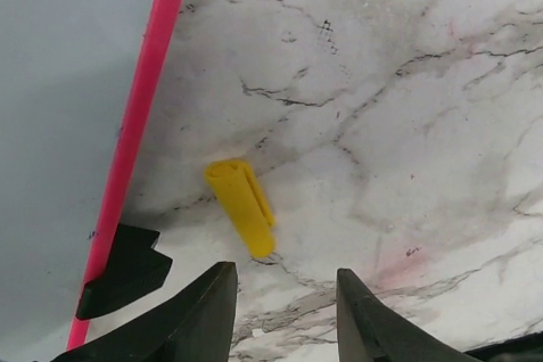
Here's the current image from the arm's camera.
gripper opening for the yellow marker cap located at x=232, y=179 (inches):
0.6
the yellow marker cap located at x=232, y=179 depth from viewpoint (inches):
5.8
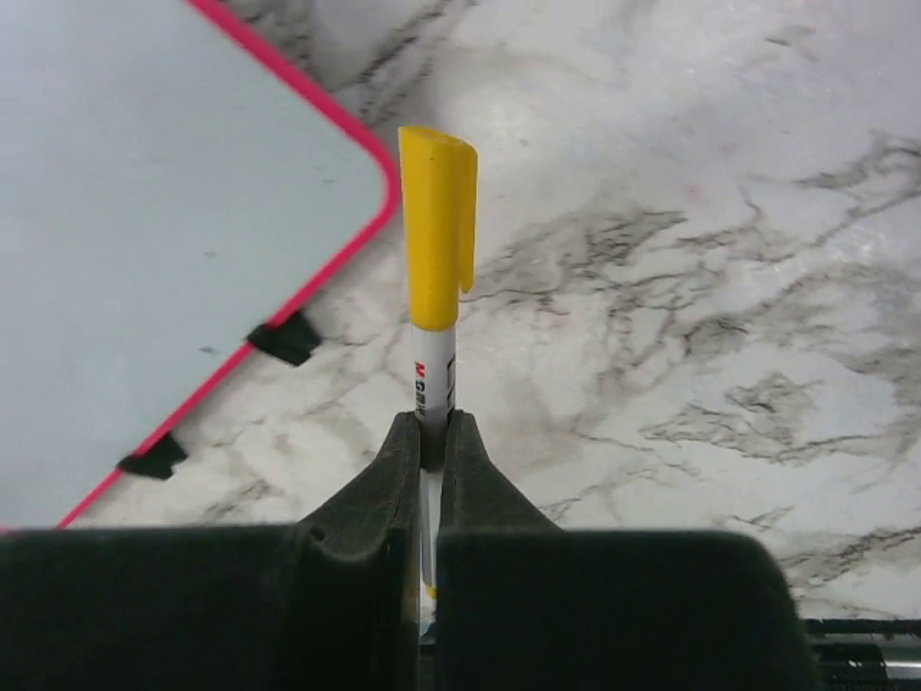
gripper opening for the yellow cap located at x=436, y=161 (inches):
0.6
the yellow cap located at x=436, y=161 depth from viewpoint (inches):
4.0
